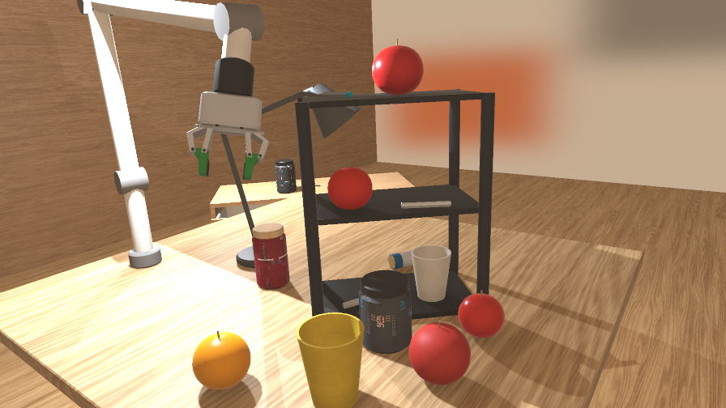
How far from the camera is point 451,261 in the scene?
0.959 m

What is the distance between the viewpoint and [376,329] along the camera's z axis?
693mm

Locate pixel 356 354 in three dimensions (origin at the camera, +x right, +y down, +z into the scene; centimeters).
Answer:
(-0.7, 18.4, 57.3)

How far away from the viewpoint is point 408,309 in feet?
2.306

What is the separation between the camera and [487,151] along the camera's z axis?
728 millimetres

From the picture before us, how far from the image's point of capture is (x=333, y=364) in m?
0.558

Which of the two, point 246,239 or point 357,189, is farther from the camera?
point 246,239

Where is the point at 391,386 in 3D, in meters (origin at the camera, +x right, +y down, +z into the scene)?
(0.039, 0.247, 0.634)

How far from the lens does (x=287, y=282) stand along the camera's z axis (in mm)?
951

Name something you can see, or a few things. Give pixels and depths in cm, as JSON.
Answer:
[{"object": "battery", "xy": [400, 260], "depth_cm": 99.5}, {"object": "cup", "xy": [332, 363], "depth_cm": 55.7}, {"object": "jar", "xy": [271, 256], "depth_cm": 91.5}]

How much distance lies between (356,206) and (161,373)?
15.09 inches

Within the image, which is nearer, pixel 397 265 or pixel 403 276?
pixel 403 276

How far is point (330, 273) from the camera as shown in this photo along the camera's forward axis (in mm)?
1004

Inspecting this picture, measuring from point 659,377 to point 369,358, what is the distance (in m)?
1.605

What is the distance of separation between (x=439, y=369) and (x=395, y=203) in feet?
0.987

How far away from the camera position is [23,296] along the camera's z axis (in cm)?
95.9

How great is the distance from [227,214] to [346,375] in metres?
1.445

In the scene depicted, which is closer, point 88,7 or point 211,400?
point 211,400
